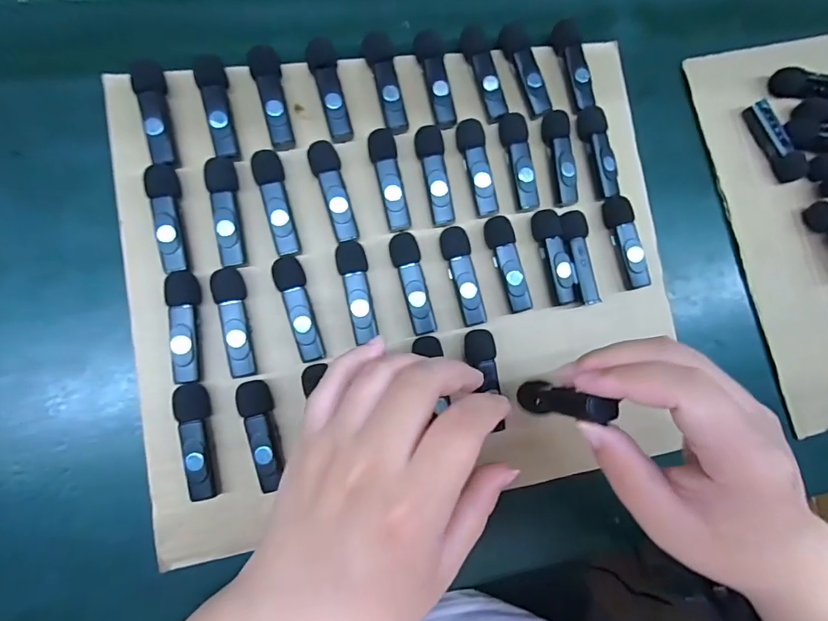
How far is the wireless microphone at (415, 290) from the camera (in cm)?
29.5
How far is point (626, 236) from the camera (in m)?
0.31
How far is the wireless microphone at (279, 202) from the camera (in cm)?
28.7
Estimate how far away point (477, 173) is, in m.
0.30
